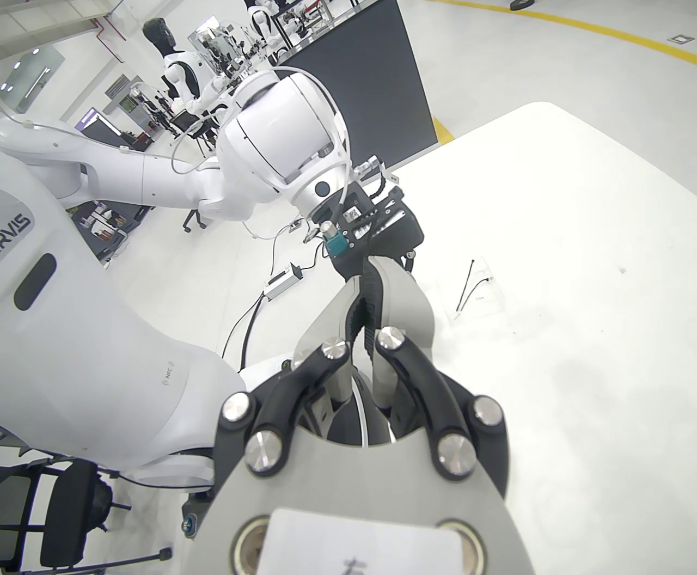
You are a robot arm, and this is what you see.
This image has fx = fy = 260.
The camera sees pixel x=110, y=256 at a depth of 13 feet.
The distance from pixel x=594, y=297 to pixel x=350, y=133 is 6 feet.
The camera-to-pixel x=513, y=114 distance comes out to 2 feet.
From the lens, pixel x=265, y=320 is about 6 feet away.
